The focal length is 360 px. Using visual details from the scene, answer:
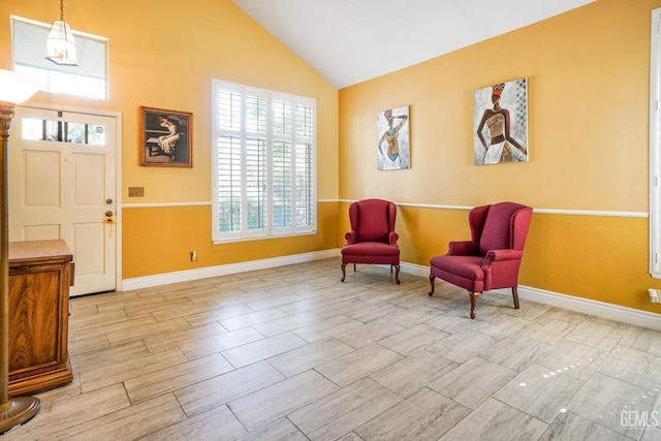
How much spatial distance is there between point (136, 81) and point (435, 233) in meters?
4.23

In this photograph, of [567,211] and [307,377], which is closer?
[307,377]

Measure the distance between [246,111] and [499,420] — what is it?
4753 millimetres

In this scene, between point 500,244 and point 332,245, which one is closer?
point 500,244

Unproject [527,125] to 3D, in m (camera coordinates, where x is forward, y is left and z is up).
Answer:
(3.84, -2.12, 1.02)

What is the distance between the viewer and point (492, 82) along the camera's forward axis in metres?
4.16

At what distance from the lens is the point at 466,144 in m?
4.44

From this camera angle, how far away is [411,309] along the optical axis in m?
3.65

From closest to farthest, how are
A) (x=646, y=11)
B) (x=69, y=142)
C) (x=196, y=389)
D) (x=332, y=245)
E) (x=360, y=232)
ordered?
(x=196, y=389)
(x=646, y=11)
(x=69, y=142)
(x=360, y=232)
(x=332, y=245)

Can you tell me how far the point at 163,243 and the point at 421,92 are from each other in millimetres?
3993

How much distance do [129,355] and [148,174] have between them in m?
2.51

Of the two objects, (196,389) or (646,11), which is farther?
(646,11)

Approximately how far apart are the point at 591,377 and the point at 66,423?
122 inches

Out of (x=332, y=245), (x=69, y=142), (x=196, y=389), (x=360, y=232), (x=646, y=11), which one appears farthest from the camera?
(x=332, y=245)

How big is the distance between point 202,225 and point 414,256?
3.02m

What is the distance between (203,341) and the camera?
288 cm

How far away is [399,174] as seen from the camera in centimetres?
530

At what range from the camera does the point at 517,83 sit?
3.89 meters

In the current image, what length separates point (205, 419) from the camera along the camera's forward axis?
1.88 metres

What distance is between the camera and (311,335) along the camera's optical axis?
9.86ft

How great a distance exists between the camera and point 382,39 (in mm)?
4730

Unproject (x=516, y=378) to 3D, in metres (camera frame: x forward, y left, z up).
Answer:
(2.30, -1.20, -1.02)

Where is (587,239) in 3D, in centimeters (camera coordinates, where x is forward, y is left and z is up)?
(350, -252, -18)
